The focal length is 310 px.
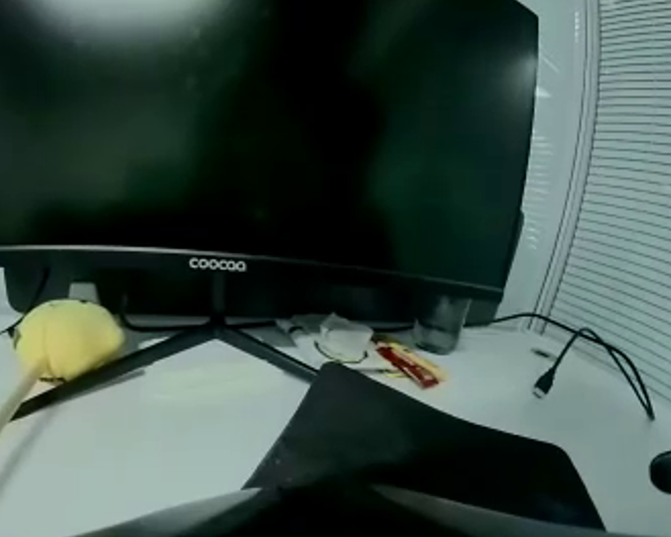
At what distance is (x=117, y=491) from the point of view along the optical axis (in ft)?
0.392

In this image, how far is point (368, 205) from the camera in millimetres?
267

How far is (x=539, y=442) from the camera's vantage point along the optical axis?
239 millimetres

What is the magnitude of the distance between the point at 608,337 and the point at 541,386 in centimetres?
42.5

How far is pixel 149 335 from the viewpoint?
29.0 cm

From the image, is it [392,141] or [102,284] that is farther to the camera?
[102,284]

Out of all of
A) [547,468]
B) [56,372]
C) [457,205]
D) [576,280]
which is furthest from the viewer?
[576,280]

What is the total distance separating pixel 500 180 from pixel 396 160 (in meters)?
0.129

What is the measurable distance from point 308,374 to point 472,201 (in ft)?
0.774

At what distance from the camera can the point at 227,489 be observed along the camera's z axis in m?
0.143

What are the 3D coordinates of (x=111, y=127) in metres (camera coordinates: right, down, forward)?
(-0.159, -0.110, 0.192)

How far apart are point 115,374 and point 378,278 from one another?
0.248 metres

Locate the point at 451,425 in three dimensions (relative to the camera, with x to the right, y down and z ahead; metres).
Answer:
(0.108, 0.138, 0.244)

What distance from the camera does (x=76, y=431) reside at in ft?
0.492

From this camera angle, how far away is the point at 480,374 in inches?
14.95

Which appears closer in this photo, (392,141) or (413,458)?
(413,458)

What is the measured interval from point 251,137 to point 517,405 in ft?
1.281

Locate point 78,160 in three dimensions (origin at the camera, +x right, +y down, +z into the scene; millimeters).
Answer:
(-184, -89, 187)

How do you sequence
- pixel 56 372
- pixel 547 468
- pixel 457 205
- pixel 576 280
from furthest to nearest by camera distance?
pixel 576 280 > pixel 457 205 > pixel 547 468 > pixel 56 372

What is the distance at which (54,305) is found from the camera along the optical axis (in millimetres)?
202

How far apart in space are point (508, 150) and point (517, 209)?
0.214ft

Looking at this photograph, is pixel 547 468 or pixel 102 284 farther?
pixel 102 284

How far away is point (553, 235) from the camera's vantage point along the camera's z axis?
0.702m
